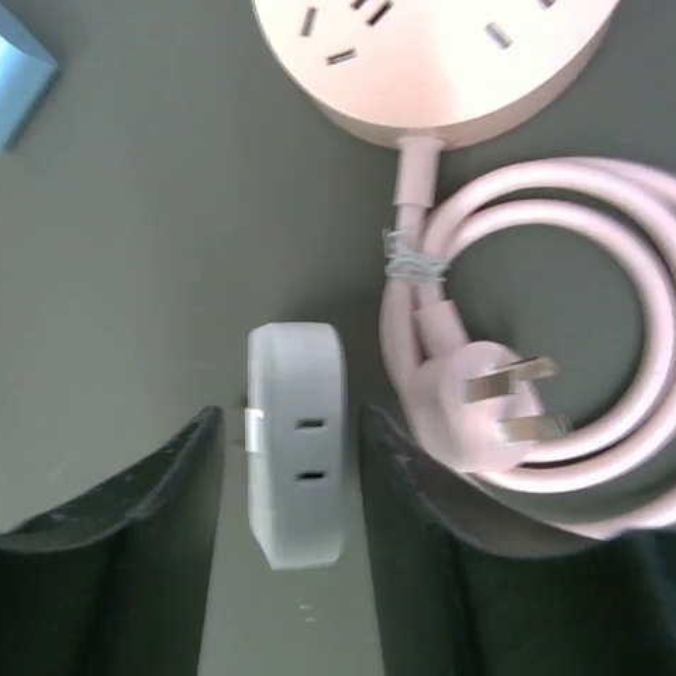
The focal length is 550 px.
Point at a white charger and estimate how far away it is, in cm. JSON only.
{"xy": [295, 445], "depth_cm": 14.4}
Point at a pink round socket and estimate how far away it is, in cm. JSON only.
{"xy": [434, 55], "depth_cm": 14.3}
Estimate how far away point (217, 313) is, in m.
0.202
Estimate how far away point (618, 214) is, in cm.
15.9
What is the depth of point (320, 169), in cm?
18.5
